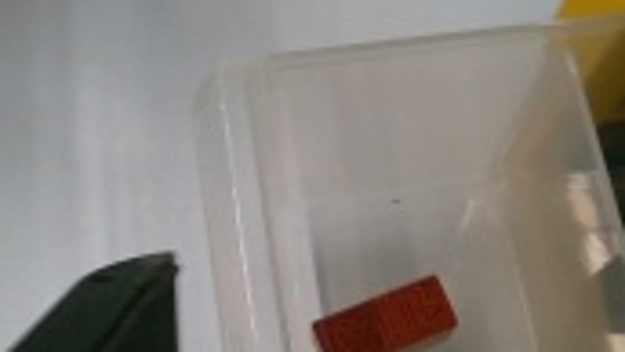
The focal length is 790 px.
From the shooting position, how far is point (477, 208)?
0.261 m

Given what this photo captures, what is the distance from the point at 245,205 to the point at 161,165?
123 mm

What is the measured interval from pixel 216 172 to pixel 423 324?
0.074 metres

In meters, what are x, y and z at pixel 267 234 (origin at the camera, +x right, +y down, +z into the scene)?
(-0.008, 0.011, 0.149)

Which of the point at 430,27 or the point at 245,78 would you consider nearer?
the point at 245,78

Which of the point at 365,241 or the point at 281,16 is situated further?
the point at 281,16

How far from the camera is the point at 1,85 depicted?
10.83 inches

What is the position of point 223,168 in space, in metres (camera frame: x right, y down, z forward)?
(-0.017, -0.001, 0.154)

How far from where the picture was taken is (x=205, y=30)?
28.6cm

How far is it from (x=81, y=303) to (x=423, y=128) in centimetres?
12.2

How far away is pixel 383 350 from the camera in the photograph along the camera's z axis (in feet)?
0.642

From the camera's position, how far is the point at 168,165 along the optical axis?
0.265 m

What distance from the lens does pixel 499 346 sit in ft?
0.796

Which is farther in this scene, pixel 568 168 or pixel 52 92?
pixel 52 92

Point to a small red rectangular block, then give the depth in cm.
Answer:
[383, 324], 19.8 cm

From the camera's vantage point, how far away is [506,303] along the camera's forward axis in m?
0.248

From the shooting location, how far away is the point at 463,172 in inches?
8.76
